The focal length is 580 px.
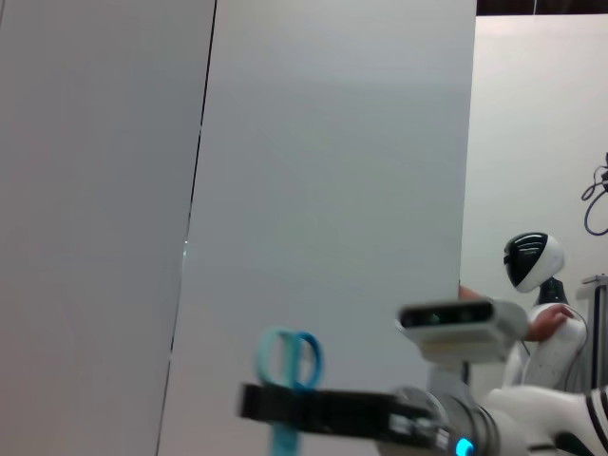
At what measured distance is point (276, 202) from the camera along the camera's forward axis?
0.853 m

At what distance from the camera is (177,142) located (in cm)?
82.9

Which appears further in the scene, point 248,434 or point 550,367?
point 550,367

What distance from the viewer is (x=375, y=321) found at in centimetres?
80.2

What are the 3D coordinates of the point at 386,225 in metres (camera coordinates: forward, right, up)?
(0.819, 0.125, 0.007)

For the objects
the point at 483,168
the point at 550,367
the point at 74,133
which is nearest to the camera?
the point at 74,133

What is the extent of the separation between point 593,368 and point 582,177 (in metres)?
1.177

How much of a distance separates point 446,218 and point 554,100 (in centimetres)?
235.4

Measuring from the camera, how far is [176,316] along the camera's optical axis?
85.4cm

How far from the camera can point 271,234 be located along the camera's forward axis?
2.779 ft

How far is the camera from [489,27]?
296.8 cm

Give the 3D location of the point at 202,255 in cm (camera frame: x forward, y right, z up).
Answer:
(86.0, -14.1, -3.6)

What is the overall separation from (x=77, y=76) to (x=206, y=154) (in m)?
0.292

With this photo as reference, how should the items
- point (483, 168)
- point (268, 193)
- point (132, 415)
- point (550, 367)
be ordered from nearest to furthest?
point (132, 415)
point (268, 193)
point (550, 367)
point (483, 168)

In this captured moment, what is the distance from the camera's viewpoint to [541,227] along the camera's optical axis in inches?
106.45

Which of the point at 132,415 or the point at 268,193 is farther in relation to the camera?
the point at 268,193

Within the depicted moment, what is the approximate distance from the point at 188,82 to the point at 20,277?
41.4 centimetres

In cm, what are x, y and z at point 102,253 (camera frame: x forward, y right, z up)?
(66.9, -22.5, -2.6)

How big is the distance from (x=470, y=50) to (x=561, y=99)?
227.3cm

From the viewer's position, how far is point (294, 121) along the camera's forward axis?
867mm

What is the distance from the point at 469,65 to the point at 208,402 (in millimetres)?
608

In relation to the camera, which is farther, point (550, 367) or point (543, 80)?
point (543, 80)

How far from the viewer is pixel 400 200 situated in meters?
0.821
